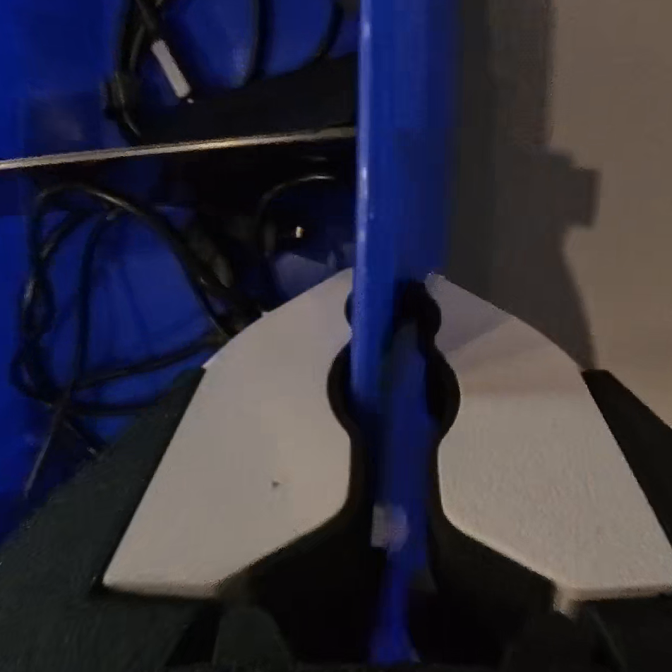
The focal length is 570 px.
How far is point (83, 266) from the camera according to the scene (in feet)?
0.781

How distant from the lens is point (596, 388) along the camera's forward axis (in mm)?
86

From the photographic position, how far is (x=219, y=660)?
0.058 metres

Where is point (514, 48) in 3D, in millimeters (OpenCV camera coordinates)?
(61, -96, 181)

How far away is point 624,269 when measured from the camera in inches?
6.91

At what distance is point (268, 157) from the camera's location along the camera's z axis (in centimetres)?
16.5

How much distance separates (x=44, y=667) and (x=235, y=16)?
0.208 metres

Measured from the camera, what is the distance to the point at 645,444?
0.076m

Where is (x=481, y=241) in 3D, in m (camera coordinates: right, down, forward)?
(0.052, -0.033, 0.192)

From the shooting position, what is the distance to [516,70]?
18.2cm

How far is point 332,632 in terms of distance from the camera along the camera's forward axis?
0.124 metres

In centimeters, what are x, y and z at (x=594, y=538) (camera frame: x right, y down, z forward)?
(3.1, 2.4, 6.5)

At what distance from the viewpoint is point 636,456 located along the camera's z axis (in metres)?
0.074
